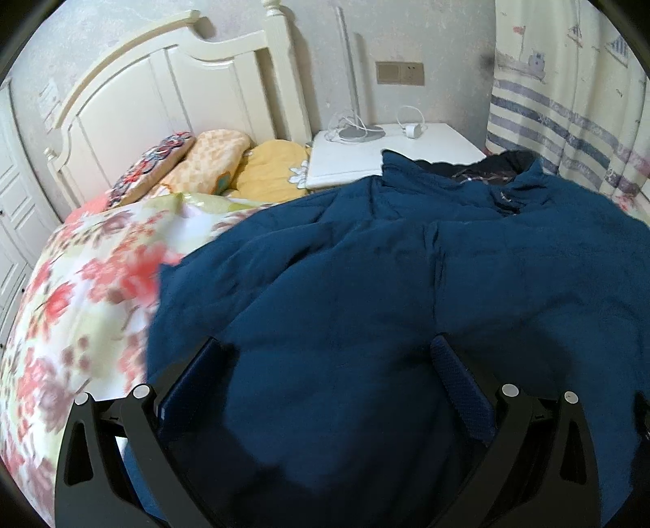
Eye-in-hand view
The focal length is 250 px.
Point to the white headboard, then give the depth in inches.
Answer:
(171, 93), 24.8 inches
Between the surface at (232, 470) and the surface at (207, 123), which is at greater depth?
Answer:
The surface at (207, 123) sits farther back.
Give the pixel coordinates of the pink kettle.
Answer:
I don't see any pink kettle in this image.
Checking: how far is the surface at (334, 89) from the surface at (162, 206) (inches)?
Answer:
I get 29.7 inches.
